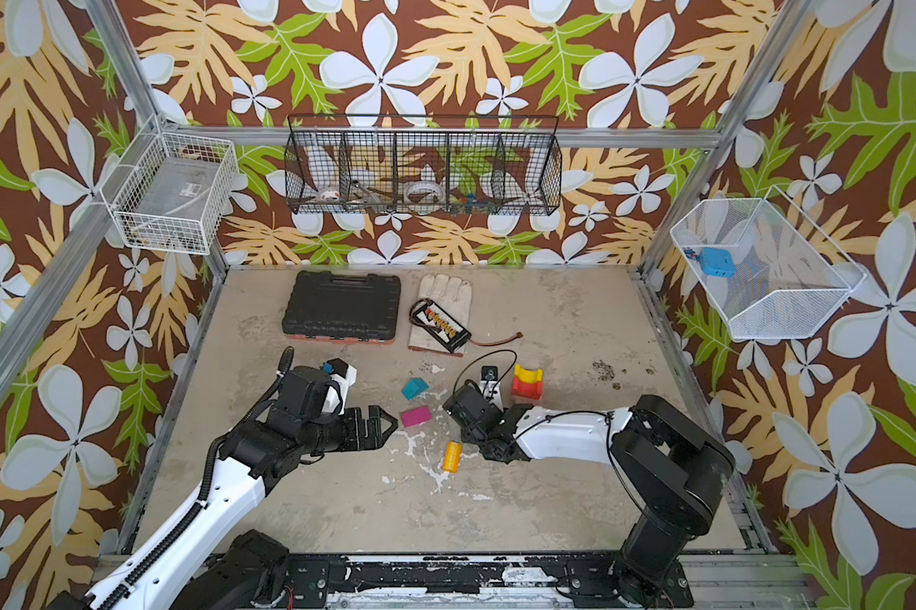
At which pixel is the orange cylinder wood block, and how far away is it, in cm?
(451, 459), 88.1 cm
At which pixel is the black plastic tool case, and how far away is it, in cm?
(320, 305), 109.4 cm
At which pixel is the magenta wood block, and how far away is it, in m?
(420, 415), 0.962 m
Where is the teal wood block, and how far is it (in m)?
(411, 389), 0.977 m
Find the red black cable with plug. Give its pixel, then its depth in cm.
(519, 334), 108.4 cm
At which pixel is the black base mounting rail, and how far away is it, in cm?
(537, 581), 76.5 cm
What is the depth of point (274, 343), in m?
1.07
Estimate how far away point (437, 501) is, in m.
0.84
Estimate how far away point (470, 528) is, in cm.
81.5
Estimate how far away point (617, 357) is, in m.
1.05
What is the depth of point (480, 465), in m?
0.89
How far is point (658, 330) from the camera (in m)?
1.13
